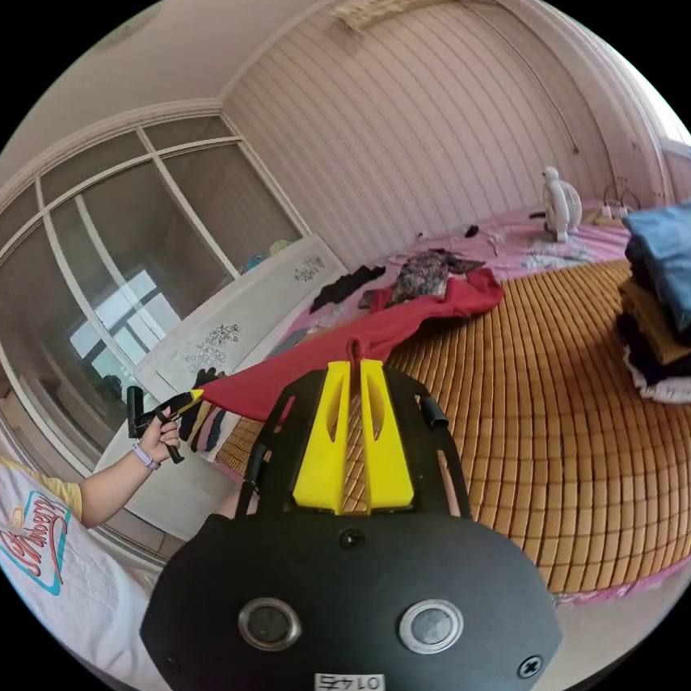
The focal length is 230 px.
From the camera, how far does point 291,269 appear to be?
5.685 feet

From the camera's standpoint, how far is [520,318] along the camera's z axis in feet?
1.573

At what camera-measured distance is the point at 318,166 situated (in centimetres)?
161.4

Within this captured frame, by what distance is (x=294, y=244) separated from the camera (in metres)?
1.822

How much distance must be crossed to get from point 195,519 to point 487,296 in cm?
191.6

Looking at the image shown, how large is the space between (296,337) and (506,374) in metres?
1.181

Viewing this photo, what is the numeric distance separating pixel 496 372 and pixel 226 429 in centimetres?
100.6

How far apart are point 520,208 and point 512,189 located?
14.7 centimetres

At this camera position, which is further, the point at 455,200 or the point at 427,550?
the point at 455,200

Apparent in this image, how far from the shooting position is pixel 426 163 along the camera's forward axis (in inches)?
51.00

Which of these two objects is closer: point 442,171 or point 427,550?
point 427,550

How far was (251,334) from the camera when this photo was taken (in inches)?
54.88

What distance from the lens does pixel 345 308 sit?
4.334 feet

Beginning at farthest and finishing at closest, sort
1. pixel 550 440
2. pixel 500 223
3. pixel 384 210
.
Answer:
1. pixel 384 210
2. pixel 500 223
3. pixel 550 440

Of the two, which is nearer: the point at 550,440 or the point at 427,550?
the point at 427,550

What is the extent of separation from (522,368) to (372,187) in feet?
5.910

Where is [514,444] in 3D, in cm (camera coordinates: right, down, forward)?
(26.8, 15.4, 27.6)

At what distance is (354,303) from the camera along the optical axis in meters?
1.314

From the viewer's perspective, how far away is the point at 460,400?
41.1cm

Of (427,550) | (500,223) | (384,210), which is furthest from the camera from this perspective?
(384,210)

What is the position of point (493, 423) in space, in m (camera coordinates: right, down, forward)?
(0.258, 0.132, 0.329)

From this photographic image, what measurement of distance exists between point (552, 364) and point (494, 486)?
270 mm

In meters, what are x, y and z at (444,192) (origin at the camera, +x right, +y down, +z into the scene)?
(0.720, -1.151, 1.387)
